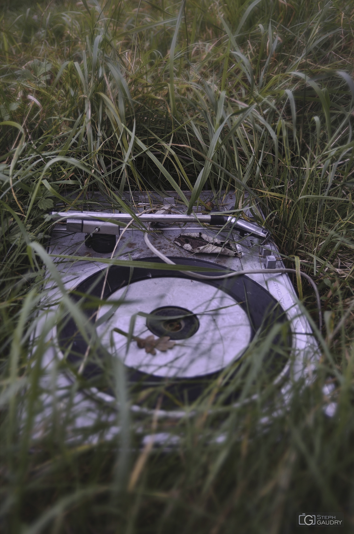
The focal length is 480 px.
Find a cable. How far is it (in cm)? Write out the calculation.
Pixel: (238, 274)
Endpoints: (147, 245), (318, 295)
Size in the image = √((318 - 147)² + (295 - 245)²) = 178 px
Physical size ≈ 23.8 cm
Depth = focal length · physical size / size in the image = 480 · 23.8 / 178 = 64.2 cm
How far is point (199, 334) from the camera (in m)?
0.560
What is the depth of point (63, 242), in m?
0.702
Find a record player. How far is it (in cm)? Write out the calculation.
Pixel: (171, 298)
Endpoints: (49, 279), (306, 319)
Size in the image = √((306 - 49)² + (319 - 279)²) = 260 px
Physical size ≈ 32.9 cm
Depth = focal length · physical size / size in the image = 480 · 32.9 / 260 = 60.7 cm
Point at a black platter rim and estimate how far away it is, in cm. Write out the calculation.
Pixel: (140, 274)
Endpoints: (57, 331), (279, 304)
Size in the image = √((279 - 57)² + (331 - 304)²) = 224 px
Physical size ≈ 28.2 cm
Depth = focal length · physical size / size in the image = 480 · 28.2 / 224 = 60.4 cm
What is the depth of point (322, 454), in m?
0.413
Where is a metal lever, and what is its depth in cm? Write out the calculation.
Pixel: (109, 227)
Endpoints: (50, 214), (268, 231)
Size in the image = √((268 - 50)² + (231 - 214)²) = 219 px
Physical size ≈ 31.5 cm
Depth = focal length · physical size / size in the image = 480 · 31.5 / 219 = 69.0 cm
